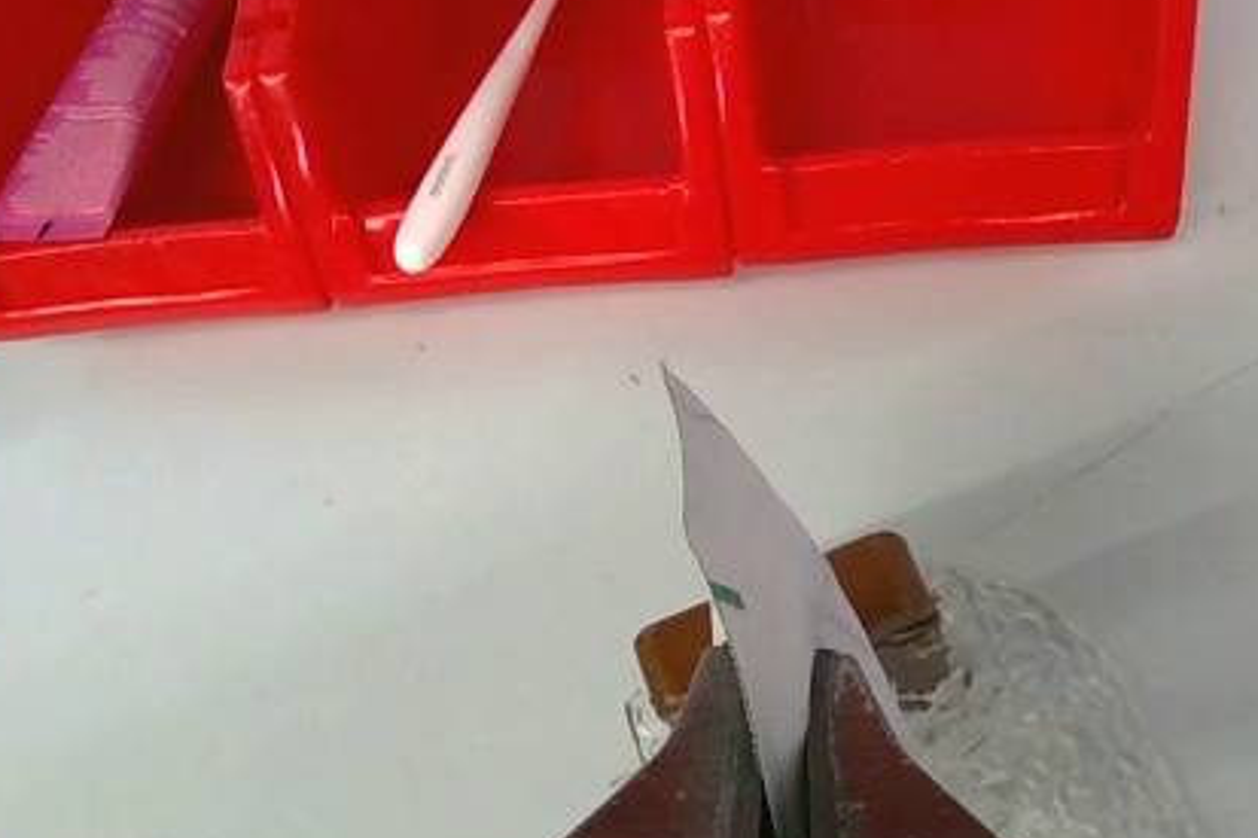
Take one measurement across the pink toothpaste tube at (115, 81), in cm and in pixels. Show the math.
Actual size ≈ 3.2 cm
Opposite edges: (79, 61), (169, 111)
Size in the image = √((169 − 79)² + (111 − 61)²) = 103 px
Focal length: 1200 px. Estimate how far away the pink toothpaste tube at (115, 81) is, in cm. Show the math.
Depth = focal length × actual size ÷ size in the image = 1200 × 3.2 ÷ 103 = 37.3 cm
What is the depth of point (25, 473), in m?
0.378
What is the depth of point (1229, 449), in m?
0.322
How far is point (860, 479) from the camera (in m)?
0.335
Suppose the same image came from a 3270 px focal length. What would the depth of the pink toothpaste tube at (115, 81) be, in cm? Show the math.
Depth = focal length × actual size ÷ size in the image = 3270 × 3.2 ÷ 103 = 101.6 cm
